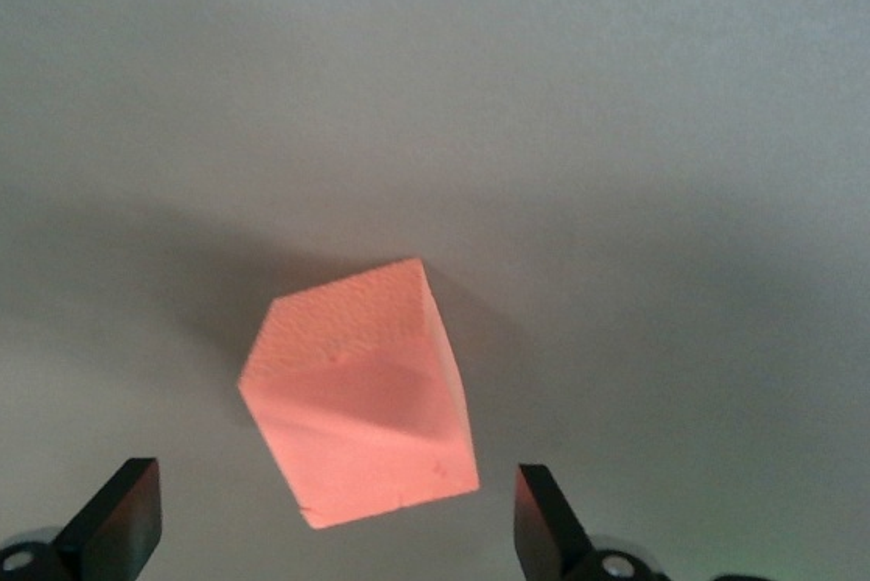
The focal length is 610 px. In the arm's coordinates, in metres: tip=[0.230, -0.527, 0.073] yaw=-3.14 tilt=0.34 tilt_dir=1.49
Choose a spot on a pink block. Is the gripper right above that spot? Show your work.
Pink block: at (352, 391)
Spot straight below the gripper: (345, 432)
Gap right in the image: about 0.003 m
Gap up in the image: about 0.015 m
Image right, in the arm's axes = (cos(yaw), sin(yaw)) = (cos(-3.14), sin(-3.14)) = (-1.000, -0.002)
Image up, in the arm's axes = (-sin(yaw), cos(yaw)) = (0.002, -1.000)
Move = gap right * image right + gap up * image up = 0.003 * (-1.000, -0.002) + 0.015 * (0.002, -1.000) = (-0.003, -0.015) m
Target = tip + move = (0.230, -0.527) + (-0.003, -0.015) = (0.227, -0.542) m
Distance to move = sqrt((-0.003)^2 + (-0.015)^2) = 0.015 m
Lined up (within 0.02 m)? 0.015 < 0.02, so yes
